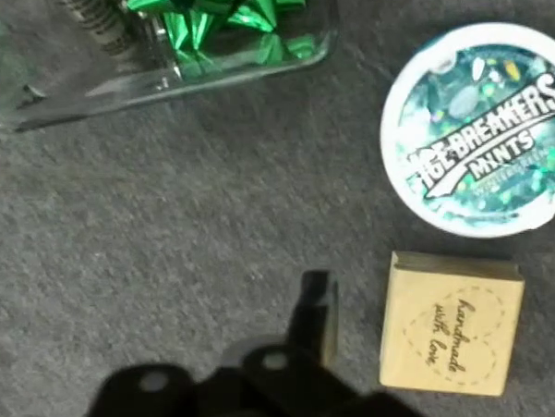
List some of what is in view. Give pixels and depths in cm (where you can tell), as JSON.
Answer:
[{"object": "clear container", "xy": [178, 86]}, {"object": "wooden block", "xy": [452, 325], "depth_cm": 25.4}]

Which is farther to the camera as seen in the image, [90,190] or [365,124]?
[90,190]

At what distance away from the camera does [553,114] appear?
0.738ft

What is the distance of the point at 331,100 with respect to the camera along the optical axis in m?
0.257

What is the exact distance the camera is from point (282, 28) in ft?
0.801

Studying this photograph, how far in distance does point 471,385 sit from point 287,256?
0.091 meters

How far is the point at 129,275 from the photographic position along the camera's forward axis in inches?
11.77

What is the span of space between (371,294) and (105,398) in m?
0.187

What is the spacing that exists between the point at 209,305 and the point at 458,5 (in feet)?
0.522

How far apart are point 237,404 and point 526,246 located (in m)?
0.184

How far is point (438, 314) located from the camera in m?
0.254

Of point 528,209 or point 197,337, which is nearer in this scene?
point 528,209

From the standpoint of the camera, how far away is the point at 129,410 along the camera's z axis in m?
0.104

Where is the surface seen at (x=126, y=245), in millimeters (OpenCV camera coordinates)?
(-61, 15, 294)

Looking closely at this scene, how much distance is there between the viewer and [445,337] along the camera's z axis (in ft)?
0.841

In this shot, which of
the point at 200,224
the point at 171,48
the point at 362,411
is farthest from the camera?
the point at 200,224

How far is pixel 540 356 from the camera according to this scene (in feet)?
0.917

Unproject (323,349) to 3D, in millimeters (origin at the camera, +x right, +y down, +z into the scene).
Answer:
(9, 26, 126)
